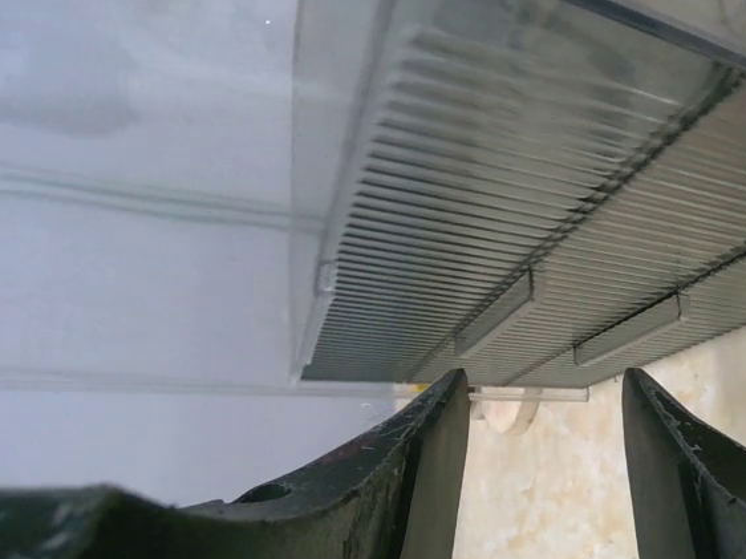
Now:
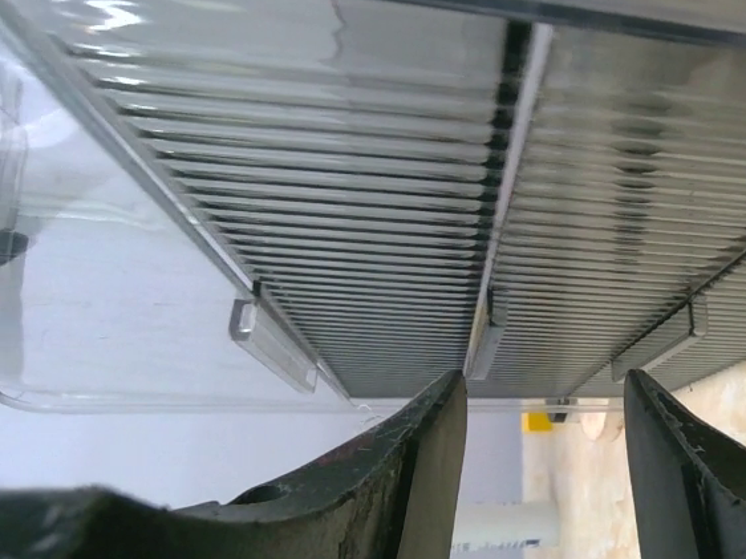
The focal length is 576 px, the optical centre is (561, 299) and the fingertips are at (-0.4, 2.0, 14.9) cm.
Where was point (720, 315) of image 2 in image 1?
[693, 306]
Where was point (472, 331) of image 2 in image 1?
[484, 313]
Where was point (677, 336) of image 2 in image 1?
[657, 323]
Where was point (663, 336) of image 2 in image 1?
[636, 324]
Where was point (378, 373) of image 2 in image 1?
[348, 355]
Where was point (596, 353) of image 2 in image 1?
[572, 338]
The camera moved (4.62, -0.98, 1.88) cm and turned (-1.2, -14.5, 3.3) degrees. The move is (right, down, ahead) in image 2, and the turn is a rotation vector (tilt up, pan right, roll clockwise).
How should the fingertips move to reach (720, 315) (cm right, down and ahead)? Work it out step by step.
Match in image 1: (693, 306)
Lens distortion: small
Without the rotation = (693, 306) rotated by (1.2, 14.5, -3.3) degrees = (859, 281)
Shift in x = 859 − 720 = 139 px
Pixels from centre = 859 − 561 = 298 px
Depth = (focal length × move right − pixels from centre × move ahead) / shift = (576 × 4.62 − 298 × 1.88) / 139 = (2661.12 − 560.24) / 139 = 2100.88 / 139 = 15.1 cm
Right of the camera = (x − centre x) × depth / focal length = (720 − 561) × 15.1 / 576 = 4.2 cm
Down from the camera = (y − centre y) × depth / focal length = (315 − 299) × 15.1 / 576 = 0.4 cm
From the fingertips = (right, down, depth) − fingertips = (4.2, 0.4, 15.1) − (-0.4, 2.0, 14.9) = (4.6, -1.6, 0.2) cm
Between the fingers? maybe
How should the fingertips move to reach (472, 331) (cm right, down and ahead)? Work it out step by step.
Match in image 1: (484, 313)
Lens distortion: small
Without the rotation = (484, 313) rotated by (1.2, 14.5, -3.3) degrees = (631, 301)
Shift in x = 631 − 472 = 159 px
Pixels from centre = 631 − 561 = 70 px
Depth = (focal length × move right − pixels from centre × move ahead) / shift = (576 × 4.62 − 70 × 1.88) / 159 = (2661.12 − 131.6) / 159 = 2529.52 / 159 = 15.9 cm
Right of the camera = (x − centre x) × depth / focal length = (472 − 561) × 15.9 / 576 = -2.5 cm
Down from the camera = (y − centre y) × depth / focal length = (331 − 299) × 15.9 / 576 = 0.9 cm
From the fingertips = (right, down, depth) − fingertips = (-2.5, 0.9, 15.9) − (-0.4, 2.0, 14.9) = (-2.1, -1.1, 1.0) cm
Between the fingers? no
